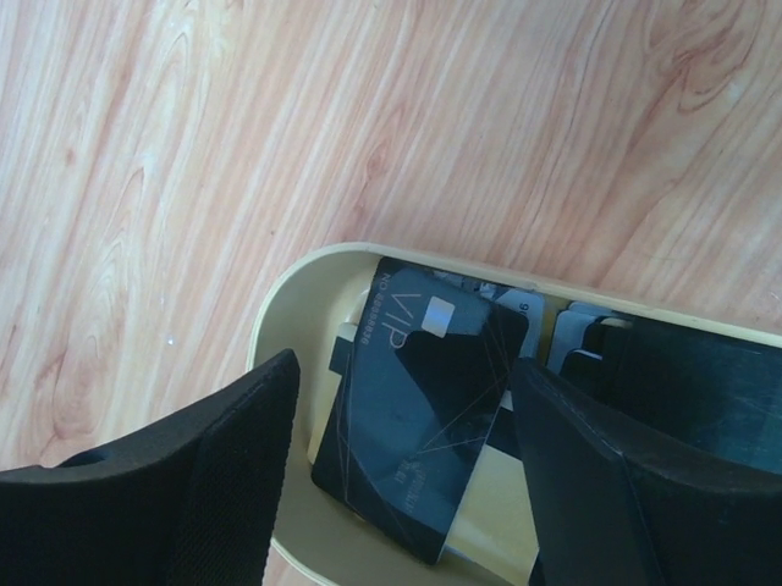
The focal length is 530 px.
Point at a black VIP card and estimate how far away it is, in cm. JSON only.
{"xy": [439, 338], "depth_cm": 16.2}
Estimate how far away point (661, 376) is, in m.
0.13
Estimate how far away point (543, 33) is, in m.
0.16
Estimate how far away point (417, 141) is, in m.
0.18
